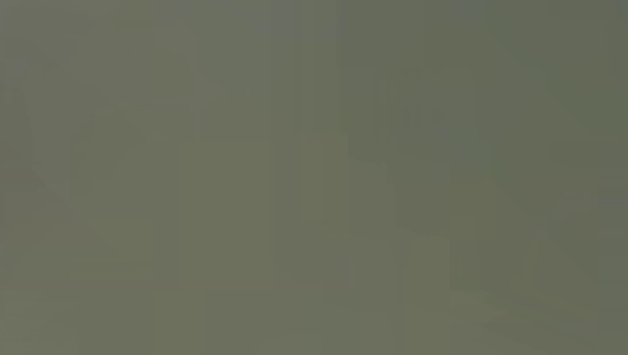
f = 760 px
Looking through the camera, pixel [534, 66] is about 43.7 cm away.
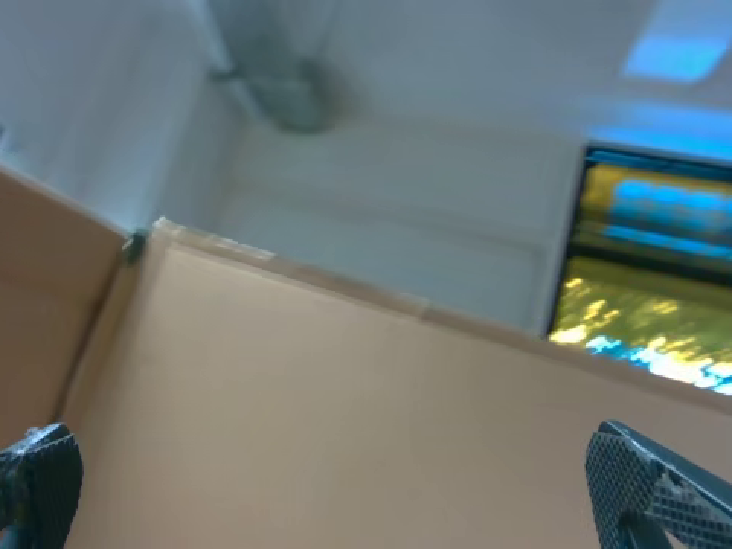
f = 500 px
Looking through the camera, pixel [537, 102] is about 223.9 cm away.
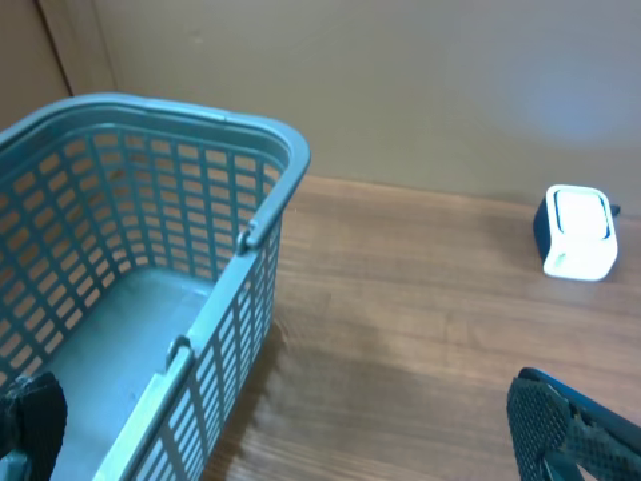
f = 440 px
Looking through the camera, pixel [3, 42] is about 56.1 cm away.
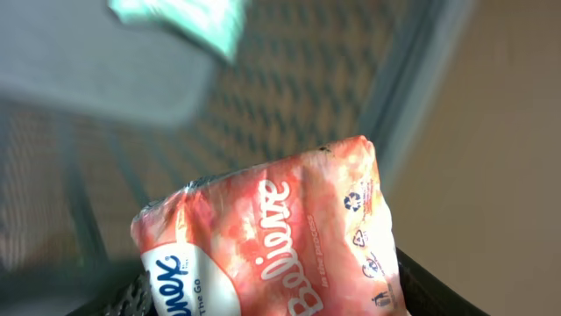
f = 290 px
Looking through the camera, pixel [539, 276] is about 38.5 cm away.
